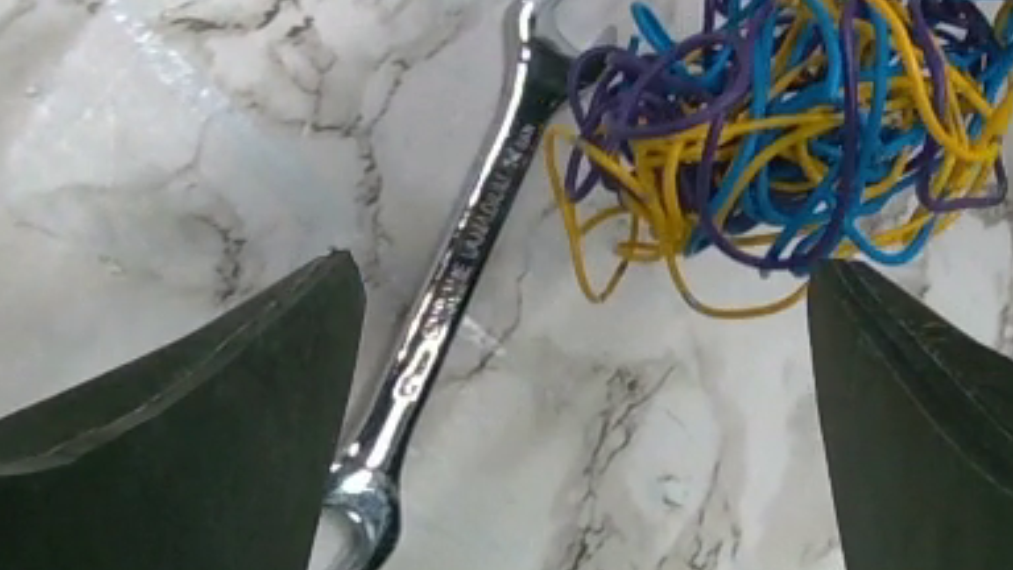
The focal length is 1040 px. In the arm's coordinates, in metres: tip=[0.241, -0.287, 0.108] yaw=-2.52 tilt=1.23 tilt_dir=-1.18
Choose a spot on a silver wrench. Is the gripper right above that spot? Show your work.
Silver wrench: pixel (360, 494)
Spot straight below the gripper: (378, 348)
Gap right in the image ≈ -0.002 m
Gap up in the image ≈ -0.030 m
Image right, in the arm's axes = (cos(yaw), sin(yaw)) = (cos(-2.52), sin(-2.52)) = (-0.813, -0.582)
Image up, in the arm's axes = (-sin(yaw), cos(yaw)) = (0.582, -0.813)
Move = gap right × image right + gap up × image up = -0.002 × (-0.813, -0.582) + (-0.030) × (0.582, -0.813) = (-0.016, 0.026) m
New position = tip + move = (0.241, -0.287) + (-0.016, 0.026) = (0.225, -0.261) m
Length of the move = √((-0.016)² + 0.026²) = 0.031 m
Lined up (within 0.02 m)? 0.031 ≥ 0.02, so no
